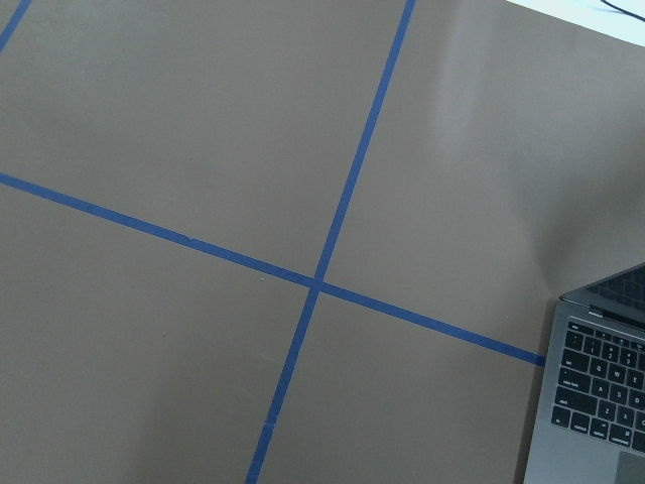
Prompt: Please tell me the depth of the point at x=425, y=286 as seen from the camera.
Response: 18.7 inches

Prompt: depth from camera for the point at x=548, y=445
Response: 17.2 inches

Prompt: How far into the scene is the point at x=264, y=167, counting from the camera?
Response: 19.3 inches

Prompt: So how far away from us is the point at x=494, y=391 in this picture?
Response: 17.9 inches

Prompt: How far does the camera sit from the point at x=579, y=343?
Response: 18.2 inches

